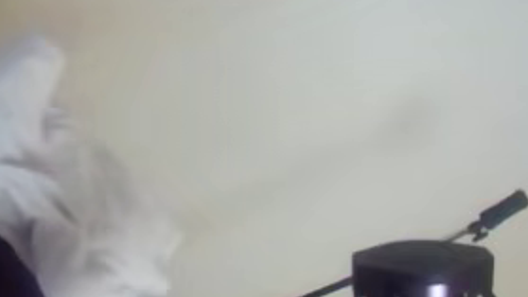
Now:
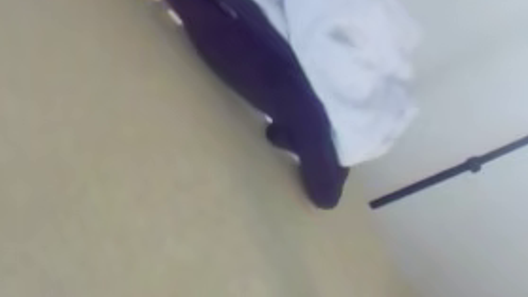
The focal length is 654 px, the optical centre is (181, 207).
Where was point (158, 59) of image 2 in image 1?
out of view
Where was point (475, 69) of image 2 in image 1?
[250, 217]
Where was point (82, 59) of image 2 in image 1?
out of view
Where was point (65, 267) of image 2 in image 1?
out of view
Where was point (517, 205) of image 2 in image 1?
out of view
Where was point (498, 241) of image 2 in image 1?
out of view
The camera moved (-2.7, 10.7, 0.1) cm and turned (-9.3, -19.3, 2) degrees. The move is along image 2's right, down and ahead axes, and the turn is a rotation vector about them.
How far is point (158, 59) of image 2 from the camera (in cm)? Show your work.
Same point in image 1: out of view, so can't triangulate
Estimated depth ≈ 48.3 cm
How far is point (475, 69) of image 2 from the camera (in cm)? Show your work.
Same point in image 1: (250, 217)
Lens distortion: too large to triangulate
Estimated depth ≈ 162.2 cm
